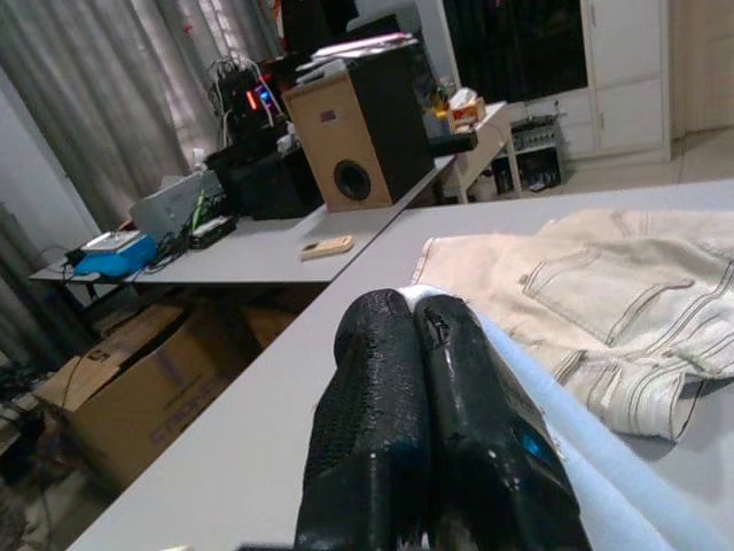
Prompt: Find the distance between the point at (333, 185) and the camera. Use a full sentence.
Response: The image puts the point at (333, 185) at a depth of 1.217 meters.

Prompt: Give me the depth of the point at (391, 229). Tell me briefly.
Response: The point at (391, 229) is at a depth of 1.029 meters.

Prompt: ok so the point at (352, 108) and the point at (638, 235), which one is further away from the camera in this shot
Use a full sentence.
Response: Seen from the camera, of the point at (352, 108) and the point at (638, 235) the further one is the point at (352, 108).

Prompt: what's the real distance the point at (95, 390) to the point at (634, 320)
Use a full sentence.
Response: The point at (634, 320) lies at a distance from the point at (95, 390) of about 1.184 meters.

Prompt: I want to know how far the point at (634, 320) is from the camera. Use a full sentence.
Response: Seen from the camera, the point at (634, 320) lies at a depth of 0.523 meters.

Prompt: what depth is the point at (95, 390) at
Use a full sentence.
Response: The point at (95, 390) lies at roughly 1.141 meters from the camera.

Prompt: how far between the point at (391, 229) and the point at (318, 299)
Use a full sentence.
Response: In the real scene, the point at (391, 229) and the point at (318, 299) are separated by 0.262 meters, point to point.

